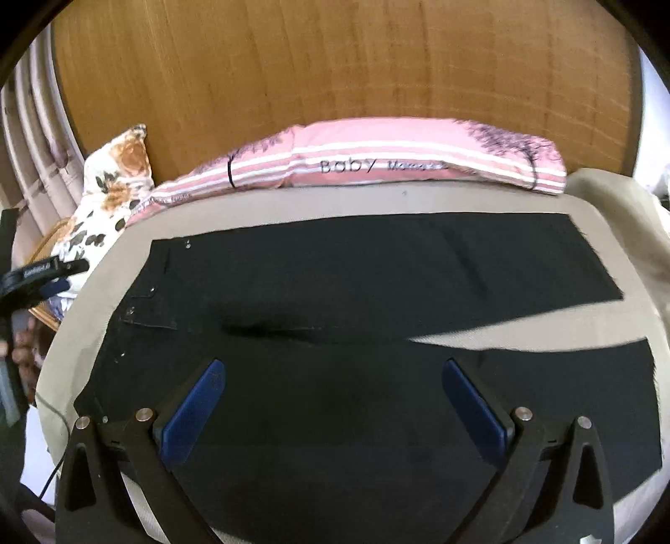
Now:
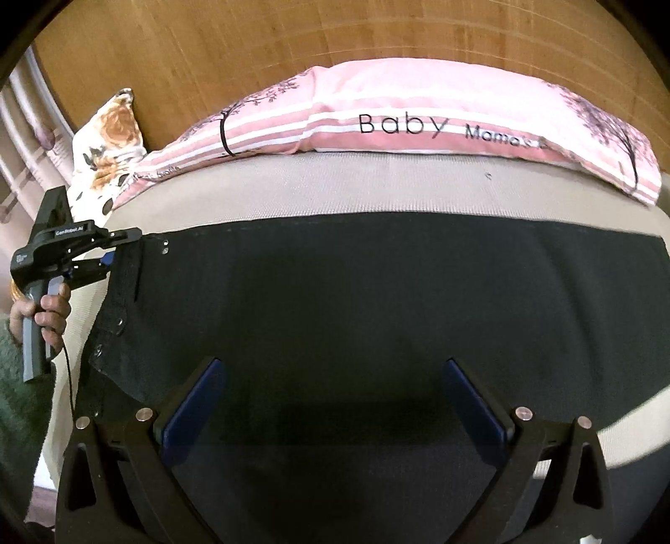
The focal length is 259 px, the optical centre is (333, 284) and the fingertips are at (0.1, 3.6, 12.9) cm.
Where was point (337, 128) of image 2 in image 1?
[307, 170]
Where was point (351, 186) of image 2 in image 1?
[314, 206]
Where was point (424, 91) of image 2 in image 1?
[362, 142]
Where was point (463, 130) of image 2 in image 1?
[386, 165]
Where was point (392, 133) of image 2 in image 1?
[341, 172]
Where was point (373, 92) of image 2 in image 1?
[331, 145]
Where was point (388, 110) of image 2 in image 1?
[338, 156]
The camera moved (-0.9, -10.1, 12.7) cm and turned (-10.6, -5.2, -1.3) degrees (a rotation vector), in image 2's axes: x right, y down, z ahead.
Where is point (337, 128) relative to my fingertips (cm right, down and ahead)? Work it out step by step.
In image 1: (307, 170)
Lens distortion: too large to triangulate
Estimated depth ≈ 25.0 cm
Right of the camera ≈ 0.5 cm
Down from the camera ≈ -17.3 cm
From the fingertips = (right, down, depth) - fingertips = (0.5, -17.3, 25.0) - (0.1, 3.6, 12.9) = (0.4, -20.9, 12.1) cm
Would closing now pinch that exact spot? no
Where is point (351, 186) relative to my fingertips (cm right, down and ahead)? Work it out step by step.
In image 1: (314, 206)
Lens distortion: small
Without the rotation = (314, 206) rotated by (10.6, 5.2, 1.3) degrees = (340, 150)
Parallax in y = 150 - 186 = -36 px
Pixels from centre = 150 - 284 = -134 px
Depth = (focal length × move down - pixels from centre × move ahead) / parallax = (259 × (-10.1) - (-134) × 12.7) / (-36) = (-2615.9 - (-1701.8)) / (-36) = -914.1 / (-36) = 25.4 cm
Right of the camera ≈ 1.9 cm
Down from the camera ≈ -10.1 cm
From the fingertips = (right, down, depth) - fingertips = (1.9, -10.1, 25.4) - (0.1, 3.6, 12.9) = (1.8, -13.7, 12.5) cm
Would closing now pinch that exact spot? no
